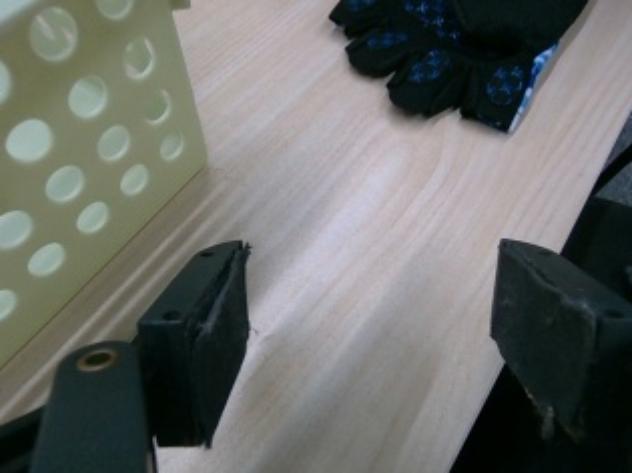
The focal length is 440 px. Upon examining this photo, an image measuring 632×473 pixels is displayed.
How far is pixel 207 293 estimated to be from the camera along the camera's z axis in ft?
0.259

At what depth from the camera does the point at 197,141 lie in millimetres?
140

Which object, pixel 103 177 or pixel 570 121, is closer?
pixel 103 177

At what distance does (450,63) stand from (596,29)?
0.091 meters

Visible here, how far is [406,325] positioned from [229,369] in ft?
0.199

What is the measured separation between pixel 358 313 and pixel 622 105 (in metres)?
0.144

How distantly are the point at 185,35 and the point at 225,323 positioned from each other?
15.4 cm

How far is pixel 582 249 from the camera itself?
23.8cm

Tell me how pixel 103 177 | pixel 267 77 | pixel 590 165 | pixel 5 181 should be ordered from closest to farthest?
pixel 5 181
pixel 103 177
pixel 590 165
pixel 267 77

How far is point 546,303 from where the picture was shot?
0.075 m

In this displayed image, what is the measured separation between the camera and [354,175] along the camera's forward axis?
153mm

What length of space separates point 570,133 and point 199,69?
0.149 metres

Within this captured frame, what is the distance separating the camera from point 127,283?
0.436ft

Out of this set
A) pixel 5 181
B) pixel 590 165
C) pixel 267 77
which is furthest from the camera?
pixel 267 77

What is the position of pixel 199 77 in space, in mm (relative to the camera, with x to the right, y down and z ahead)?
(-46, -64, 177)

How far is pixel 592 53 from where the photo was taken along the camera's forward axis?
0.187 metres

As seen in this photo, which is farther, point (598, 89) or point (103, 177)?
point (598, 89)

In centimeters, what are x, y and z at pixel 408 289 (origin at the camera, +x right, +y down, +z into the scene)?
(2.8, 1.6, 13.2)

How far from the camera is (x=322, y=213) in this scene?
14.5cm

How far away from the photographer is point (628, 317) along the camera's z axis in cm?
6.2

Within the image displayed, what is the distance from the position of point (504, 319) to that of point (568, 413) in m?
0.025

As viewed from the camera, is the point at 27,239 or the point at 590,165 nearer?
the point at 27,239

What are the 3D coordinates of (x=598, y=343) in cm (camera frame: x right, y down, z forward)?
(4.3, 1.6, 6.3)
